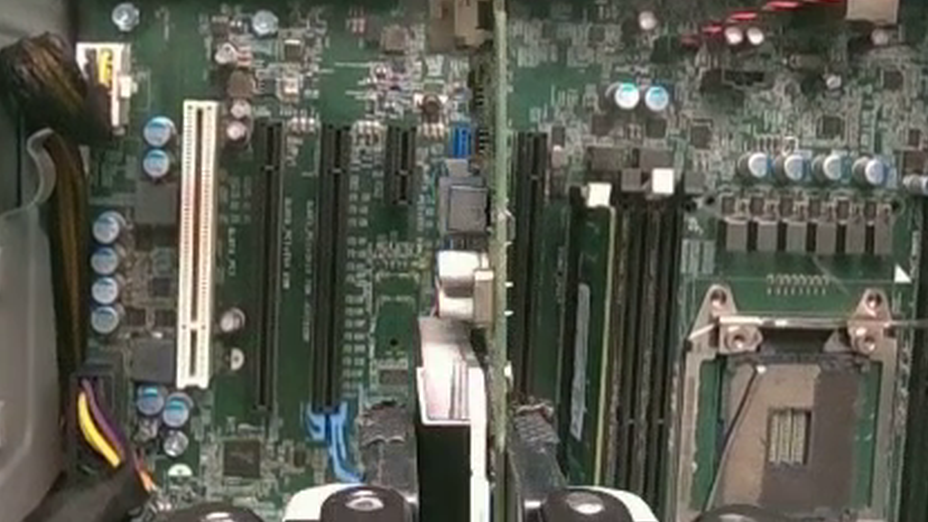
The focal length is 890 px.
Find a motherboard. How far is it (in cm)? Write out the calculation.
Location: (729, 166)
Edge pixels: (94, 227), (921, 261)
Span in the image = sqrt((921 - 94)**2 + (261 - 227)**2) = 828 px
Real span ~ 27.4 cm
Depth = focal length * real span / span in the image = 890 * 27.4 / 828 = 29.5 cm
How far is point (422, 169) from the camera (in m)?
0.28
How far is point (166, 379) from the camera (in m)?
0.27
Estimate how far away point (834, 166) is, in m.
0.29
